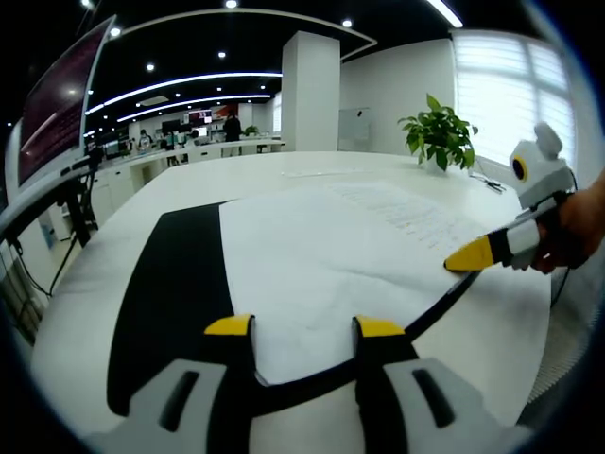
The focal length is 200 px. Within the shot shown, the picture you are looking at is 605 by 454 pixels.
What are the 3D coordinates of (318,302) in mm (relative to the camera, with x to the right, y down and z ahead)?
(10, 54, 134)

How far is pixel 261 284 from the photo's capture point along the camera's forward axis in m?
0.152

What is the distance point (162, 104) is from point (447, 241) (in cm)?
746.0

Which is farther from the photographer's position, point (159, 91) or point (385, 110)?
point (159, 91)

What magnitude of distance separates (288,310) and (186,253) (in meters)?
0.133

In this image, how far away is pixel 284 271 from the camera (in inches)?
6.52

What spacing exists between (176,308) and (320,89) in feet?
10.321

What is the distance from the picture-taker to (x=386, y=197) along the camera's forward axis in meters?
0.333

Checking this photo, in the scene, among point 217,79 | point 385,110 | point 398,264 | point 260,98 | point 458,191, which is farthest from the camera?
point 260,98

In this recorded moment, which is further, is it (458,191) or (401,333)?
(458,191)

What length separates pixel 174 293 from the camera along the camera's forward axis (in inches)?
5.31

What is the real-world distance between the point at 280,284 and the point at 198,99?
7.167 metres

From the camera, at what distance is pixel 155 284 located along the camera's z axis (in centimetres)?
14.0

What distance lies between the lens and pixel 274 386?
3.14 inches

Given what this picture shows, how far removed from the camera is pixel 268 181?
0.456 meters

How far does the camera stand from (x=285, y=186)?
1.338 feet

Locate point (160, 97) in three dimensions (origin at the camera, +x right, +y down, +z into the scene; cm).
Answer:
(-402.5, -358.7, 354.4)

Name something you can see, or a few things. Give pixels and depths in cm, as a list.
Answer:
- potted plant [440,131]: 64.8 cm
